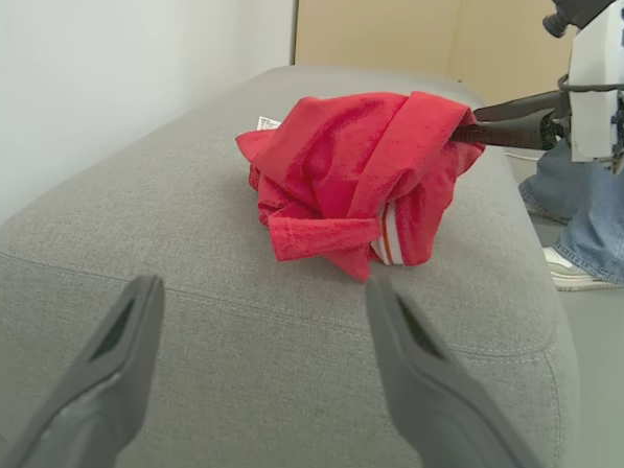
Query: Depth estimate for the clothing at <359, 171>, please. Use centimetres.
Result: ~41.3 centimetres
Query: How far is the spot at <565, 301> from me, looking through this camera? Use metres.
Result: ~1.166 metres
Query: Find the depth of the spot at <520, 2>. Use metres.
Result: ~2.317 metres
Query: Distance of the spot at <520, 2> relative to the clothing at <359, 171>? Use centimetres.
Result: ~231.2 centimetres
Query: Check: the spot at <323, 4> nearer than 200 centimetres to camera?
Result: no
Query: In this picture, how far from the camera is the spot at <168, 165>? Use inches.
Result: ~24.7 inches
